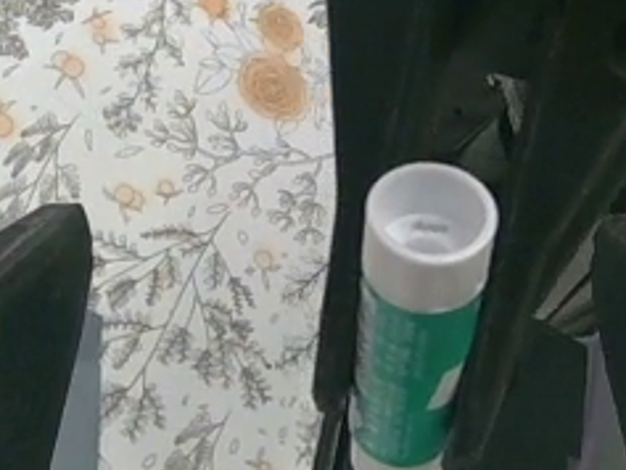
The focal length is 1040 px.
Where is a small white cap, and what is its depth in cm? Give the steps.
Position in the image: (429, 236)
Edge pixels: (430, 165), (430, 310)
Size in the image = 310 - 165 = 145 px
Actual size ≈ 2.2 cm
Distance = focal length · actual size / size in the image = 1040 · 2.2 / 145 = 15.8 cm
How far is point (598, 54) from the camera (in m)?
0.16
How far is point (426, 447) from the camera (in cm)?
18.3
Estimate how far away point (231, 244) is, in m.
0.47
